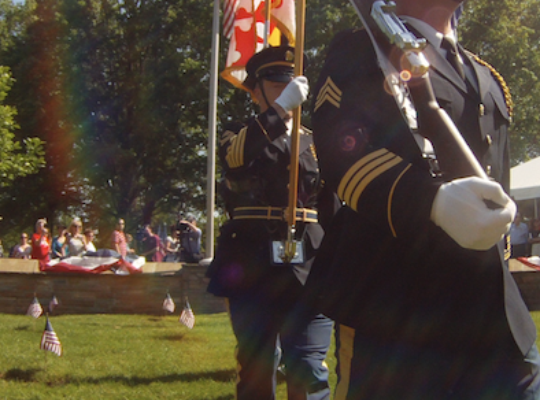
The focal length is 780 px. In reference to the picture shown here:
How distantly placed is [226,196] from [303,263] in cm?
108

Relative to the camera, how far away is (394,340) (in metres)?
2.19

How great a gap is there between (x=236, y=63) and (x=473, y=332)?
496cm

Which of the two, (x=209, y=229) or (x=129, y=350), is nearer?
(x=129, y=350)

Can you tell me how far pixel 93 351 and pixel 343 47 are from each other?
22.6 ft

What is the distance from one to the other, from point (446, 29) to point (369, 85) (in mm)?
510

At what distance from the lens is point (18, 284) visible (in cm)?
1330

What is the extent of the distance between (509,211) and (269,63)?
3176mm

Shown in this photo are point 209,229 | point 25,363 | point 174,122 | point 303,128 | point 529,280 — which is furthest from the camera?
point 174,122

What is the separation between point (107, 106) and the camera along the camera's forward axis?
2806 cm

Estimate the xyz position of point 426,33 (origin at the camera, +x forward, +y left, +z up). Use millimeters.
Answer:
(2425, -501, 531)

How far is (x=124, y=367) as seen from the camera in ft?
24.8

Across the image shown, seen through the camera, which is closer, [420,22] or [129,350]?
[420,22]

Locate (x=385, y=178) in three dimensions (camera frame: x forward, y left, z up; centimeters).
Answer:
(198, -30, 6)

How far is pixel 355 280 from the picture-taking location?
2306mm

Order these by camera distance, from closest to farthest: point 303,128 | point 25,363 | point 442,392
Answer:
point 442,392, point 303,128, point 25,363

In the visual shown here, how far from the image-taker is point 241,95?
2708 cm

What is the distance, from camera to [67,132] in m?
27.9

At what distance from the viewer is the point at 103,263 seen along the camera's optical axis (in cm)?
1407

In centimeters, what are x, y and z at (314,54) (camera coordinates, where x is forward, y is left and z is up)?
(2202, -129, 420)

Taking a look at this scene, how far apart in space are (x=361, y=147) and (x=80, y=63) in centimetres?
2778

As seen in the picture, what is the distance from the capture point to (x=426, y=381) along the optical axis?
7.02 feet

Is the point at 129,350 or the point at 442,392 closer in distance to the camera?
the point at 442,392
